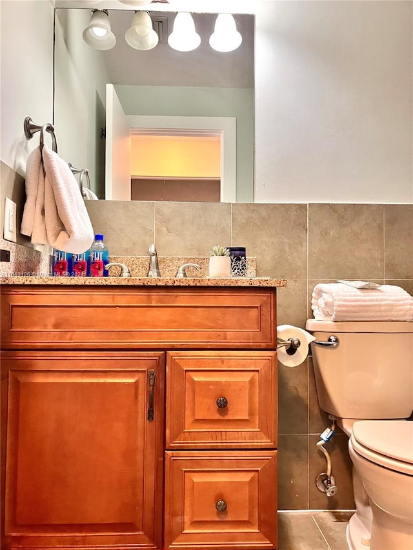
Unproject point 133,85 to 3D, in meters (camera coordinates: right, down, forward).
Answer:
(-0.31, -0.81, 1.73)

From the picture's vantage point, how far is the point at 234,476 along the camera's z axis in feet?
3.61

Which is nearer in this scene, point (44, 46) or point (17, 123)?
point (17, 123)

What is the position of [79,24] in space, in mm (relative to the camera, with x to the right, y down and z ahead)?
(-535, -1054, 1711)

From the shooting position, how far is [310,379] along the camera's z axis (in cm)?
164

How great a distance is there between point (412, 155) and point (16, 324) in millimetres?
1682

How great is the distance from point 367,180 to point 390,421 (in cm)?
100

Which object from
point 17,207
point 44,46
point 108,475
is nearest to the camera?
point 108,475

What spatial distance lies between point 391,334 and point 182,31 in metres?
1.49

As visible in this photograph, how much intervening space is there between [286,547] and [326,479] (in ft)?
1.04

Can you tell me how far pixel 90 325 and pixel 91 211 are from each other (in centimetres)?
70

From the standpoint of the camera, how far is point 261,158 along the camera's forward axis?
5.69 ft

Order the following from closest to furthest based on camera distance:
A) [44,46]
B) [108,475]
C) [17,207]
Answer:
[108,475]
[17,207]
[44,46]

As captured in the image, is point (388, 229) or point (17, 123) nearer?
point (17, 123)

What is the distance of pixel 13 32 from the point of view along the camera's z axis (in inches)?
52.0

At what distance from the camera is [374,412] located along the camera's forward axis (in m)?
1.44

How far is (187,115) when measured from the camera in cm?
174

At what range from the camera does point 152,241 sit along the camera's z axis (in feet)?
5.51

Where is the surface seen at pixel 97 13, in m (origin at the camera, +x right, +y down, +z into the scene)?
(-0.46, -1.10, 1.72)

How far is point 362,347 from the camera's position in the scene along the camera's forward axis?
1454 millimetres

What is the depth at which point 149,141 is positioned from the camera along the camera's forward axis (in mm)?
1732

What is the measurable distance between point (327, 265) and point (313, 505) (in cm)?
96

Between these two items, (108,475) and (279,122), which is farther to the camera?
(279,122)
